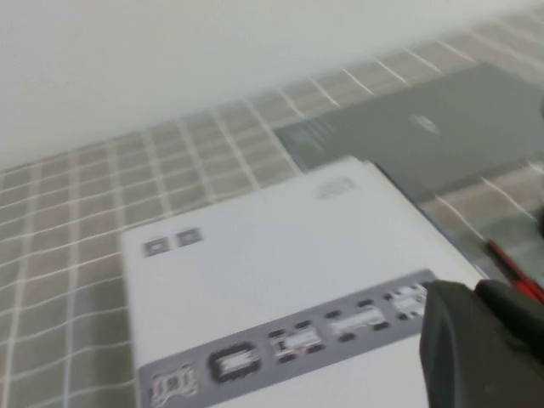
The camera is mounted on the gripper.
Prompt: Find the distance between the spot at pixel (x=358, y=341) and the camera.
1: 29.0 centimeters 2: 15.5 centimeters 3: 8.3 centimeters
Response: 1

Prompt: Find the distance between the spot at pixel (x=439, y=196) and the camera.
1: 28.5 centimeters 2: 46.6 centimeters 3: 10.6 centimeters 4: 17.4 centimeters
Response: 2

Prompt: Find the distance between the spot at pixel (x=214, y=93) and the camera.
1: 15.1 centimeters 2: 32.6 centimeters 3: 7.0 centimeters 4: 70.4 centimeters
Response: 4

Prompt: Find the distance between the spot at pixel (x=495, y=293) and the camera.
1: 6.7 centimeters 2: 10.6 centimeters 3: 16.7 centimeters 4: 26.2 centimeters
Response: 2

